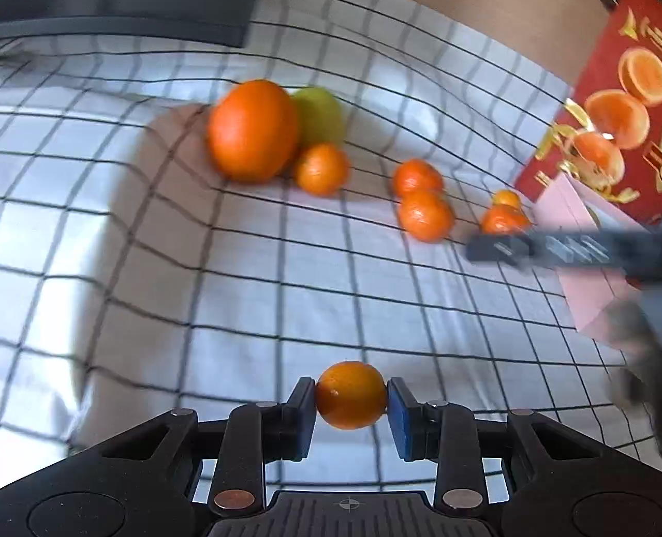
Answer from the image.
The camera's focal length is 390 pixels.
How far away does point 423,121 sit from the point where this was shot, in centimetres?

It's roughly 37.5 centimetres from the lens.

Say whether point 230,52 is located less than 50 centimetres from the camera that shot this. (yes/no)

Yes.

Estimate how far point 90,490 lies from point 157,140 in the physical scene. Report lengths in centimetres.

About 22.5 centimetres apart.

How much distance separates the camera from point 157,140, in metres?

Around 0.227 metres.

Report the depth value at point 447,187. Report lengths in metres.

The depth is 0.392 metres.

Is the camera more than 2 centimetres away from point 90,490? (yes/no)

Yes.

